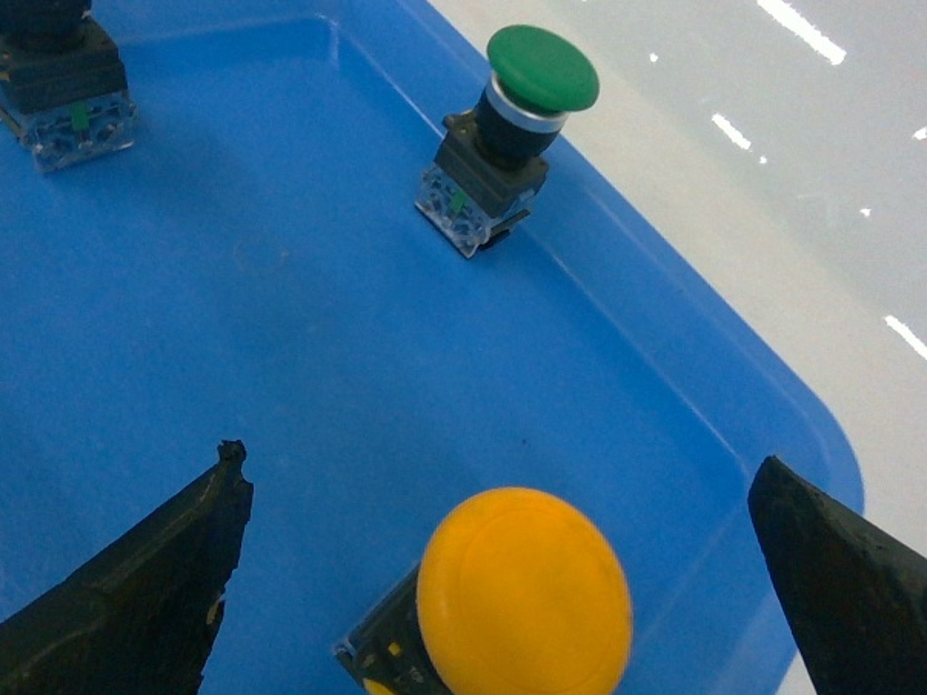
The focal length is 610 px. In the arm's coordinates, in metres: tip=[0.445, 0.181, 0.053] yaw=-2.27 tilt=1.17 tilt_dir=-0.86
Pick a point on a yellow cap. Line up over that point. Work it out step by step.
Yellow cap: pixel (524, 617)
Where the gripper would land: (483, 492)
Gap right in the image ≈ 0.006 m
Gap up in the image ≈ -0.020 m
Image right, in the arm's axes = (cos(yaw), sin(yaw)) = (cos(-2.27), sin(-2.27)) = (-0.644, -0.765)
Image up, in the arm's axes = (-sin(yaw), cos(yaw)) = (0.765, -0.644)
Move = gap right × image right + gap up × image up = 0.006 × (-0.644, -0.765) + (-0.020) × (0.765, -0.644) = (-0.019, 0.008) m
Goal = tip + move = (0.445, 0.181) + (-0.019, 0.008) = (0.426, 0.189) m
Distance to move = √((-0.019)² + 0.008²) = 0.021 m
Already lined up (within 0.02 m)? 0.021 ≥ 0.02, so no
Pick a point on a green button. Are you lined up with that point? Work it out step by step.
Green button: pixel (543, 68)
Where the gripper would land: (483, 492)
Gap right in the image ≈ 0.021 m
Gap up in the image ≈ 0.139 m
Image right, in the arm's axes = (cos(yaw), sin(yaw)) = (cos(-2.27), sin(-2.27)) = (-0.644, -0.765)
Image up, in the arm's axes = (-sin(yaw), cos(yaw)) = (0.765, -0.644)
Move = gap right × image right + gap up × image up = 0.021 × (-0.644, -0.765) + 0.139 × (0.765, -0.644) = (0.093, -0.106) m
Goal = tip + move = (0.445, 0.181) + (0.093, -0.106) = (0.538, 0.075) m
Distance to move = √(0.093² + (-0.106)²) = 0.141 m
Lined up (within 0.02 m)? 0.141 ≥ 0.02, so no
